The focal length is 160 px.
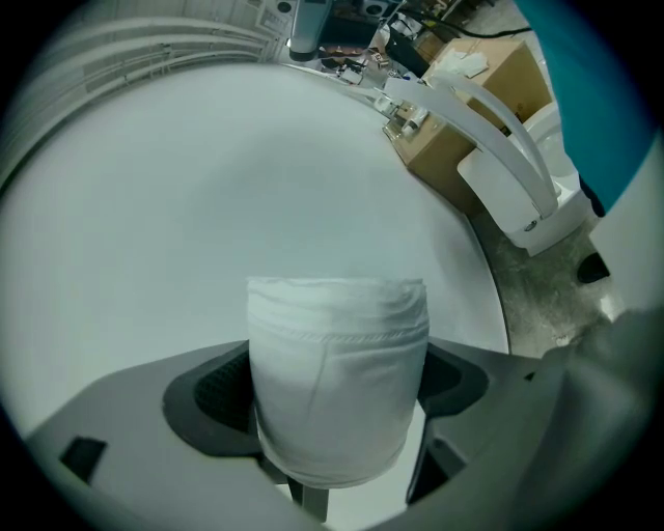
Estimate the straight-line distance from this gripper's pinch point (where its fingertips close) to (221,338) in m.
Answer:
0.130

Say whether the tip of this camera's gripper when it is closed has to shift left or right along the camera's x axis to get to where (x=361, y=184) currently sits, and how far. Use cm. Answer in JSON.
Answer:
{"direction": "right", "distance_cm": 6.4}

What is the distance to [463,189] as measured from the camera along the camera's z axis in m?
0.574

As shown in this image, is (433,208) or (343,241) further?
(433,208)

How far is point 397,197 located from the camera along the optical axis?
16.02 inches

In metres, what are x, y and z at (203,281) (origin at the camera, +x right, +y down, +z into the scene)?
(-0.150, 0.020, 0.151)

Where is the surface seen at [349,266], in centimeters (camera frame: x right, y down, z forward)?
(2.5, 0.3, 23.9)

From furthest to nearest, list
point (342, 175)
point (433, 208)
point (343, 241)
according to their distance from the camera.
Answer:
point (433, 208), point (342, 175), point (343, 241)

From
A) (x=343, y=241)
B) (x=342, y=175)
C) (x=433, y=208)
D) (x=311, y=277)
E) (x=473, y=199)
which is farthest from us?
(x=473, y=199)

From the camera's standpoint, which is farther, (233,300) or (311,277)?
(311,277)

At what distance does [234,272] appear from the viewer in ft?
0.561

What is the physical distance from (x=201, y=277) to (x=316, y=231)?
172 millimetres

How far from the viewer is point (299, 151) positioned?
0.331 metres

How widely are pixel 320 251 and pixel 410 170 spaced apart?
613mm

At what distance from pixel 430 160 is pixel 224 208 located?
2.357 ft

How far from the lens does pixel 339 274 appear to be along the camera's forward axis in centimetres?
22.7

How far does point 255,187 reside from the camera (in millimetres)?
237

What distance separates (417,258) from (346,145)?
1.385 feet

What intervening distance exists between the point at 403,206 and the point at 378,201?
3.71 inches

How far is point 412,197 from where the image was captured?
17.88 inches

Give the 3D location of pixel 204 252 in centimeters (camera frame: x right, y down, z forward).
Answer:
(-16.0, -1.5, 16.4)

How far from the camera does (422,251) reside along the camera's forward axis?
0.340m

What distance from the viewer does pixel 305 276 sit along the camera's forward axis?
0.672ft

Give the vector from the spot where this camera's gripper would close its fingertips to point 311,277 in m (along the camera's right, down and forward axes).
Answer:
(-0.036, -0.036, 0.098)

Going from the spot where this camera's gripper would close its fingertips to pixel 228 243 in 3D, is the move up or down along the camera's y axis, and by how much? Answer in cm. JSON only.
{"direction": "up", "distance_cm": 8.1}

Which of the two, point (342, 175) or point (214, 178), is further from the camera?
point (342, 175)

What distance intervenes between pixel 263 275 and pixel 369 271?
16.1 centimetres
